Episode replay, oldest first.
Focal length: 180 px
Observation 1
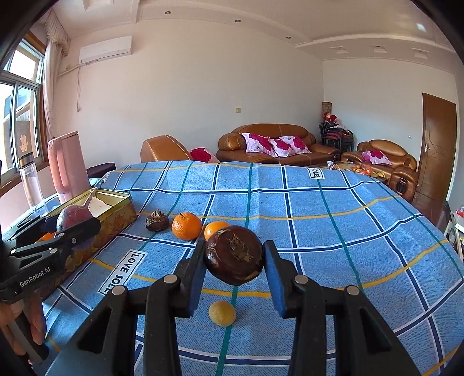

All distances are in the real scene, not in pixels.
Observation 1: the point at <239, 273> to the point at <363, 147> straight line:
3.827 metres
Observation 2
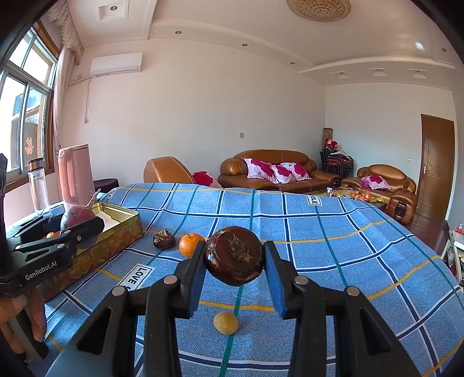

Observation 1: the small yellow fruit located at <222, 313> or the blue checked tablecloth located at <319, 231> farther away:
the blue checked tablecloth
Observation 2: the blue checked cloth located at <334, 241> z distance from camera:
0.298 metres
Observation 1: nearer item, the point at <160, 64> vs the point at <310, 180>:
the point at <310, 180>
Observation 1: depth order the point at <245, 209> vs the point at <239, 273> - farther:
the point at <245, 209>
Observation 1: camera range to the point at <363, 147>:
2.725 metres
